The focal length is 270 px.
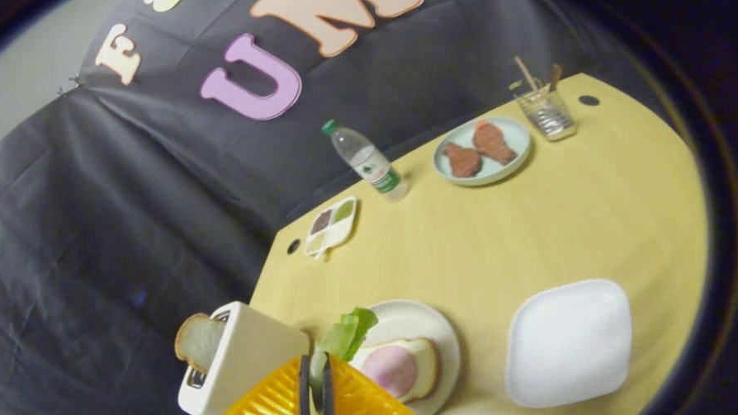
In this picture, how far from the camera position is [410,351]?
0.947ft

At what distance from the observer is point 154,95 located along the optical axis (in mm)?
714

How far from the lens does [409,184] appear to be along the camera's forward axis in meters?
0.640

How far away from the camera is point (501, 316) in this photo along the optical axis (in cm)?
27.0

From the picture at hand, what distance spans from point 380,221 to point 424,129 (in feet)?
1.396

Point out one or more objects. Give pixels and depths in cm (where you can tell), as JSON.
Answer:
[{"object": "water bottle", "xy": [366, 161]}, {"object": "white toaster", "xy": [238, 359], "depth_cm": 27.8}, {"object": "square white tray", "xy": [569, 342]}, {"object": "round white plate", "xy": [424, 324], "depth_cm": 31.2}, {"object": "leafy greens", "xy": [346, 332]}, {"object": "small divided dish", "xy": [329, 227], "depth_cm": 68.0}]

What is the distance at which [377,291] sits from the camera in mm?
430

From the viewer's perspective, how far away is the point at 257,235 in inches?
40.53

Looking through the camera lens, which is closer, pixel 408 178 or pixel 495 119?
pixel 495 119

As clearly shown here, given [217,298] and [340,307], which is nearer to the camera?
[340,307]

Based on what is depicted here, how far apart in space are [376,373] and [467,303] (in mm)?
159

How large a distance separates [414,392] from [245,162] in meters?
0.970

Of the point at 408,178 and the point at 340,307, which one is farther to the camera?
the point at 408,178

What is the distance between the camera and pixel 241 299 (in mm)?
896

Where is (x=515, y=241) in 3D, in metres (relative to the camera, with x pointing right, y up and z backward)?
(0.208, -0.043, -0.340)

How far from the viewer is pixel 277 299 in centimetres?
60.9

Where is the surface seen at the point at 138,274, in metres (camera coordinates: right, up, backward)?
(-0.759, -0.220, -0.631)

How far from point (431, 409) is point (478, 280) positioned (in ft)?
0.647
